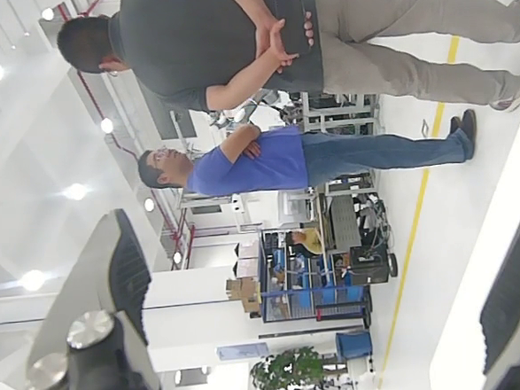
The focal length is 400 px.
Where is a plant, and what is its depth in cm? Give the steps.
Position in the image: (298, 365)
Endpoints: (251, 380), (322, 360)
Apparent span = sqrt((322 - 251)^2 + (380 - 360)^2) = 74 px
Real span ≈ 111.9 cm
Depth = focal length * real span / apparent span = 400 * 111.9 / 74 = 604.9 cm
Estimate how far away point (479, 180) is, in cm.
204.6
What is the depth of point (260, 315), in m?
5.732
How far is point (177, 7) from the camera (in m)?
1.219
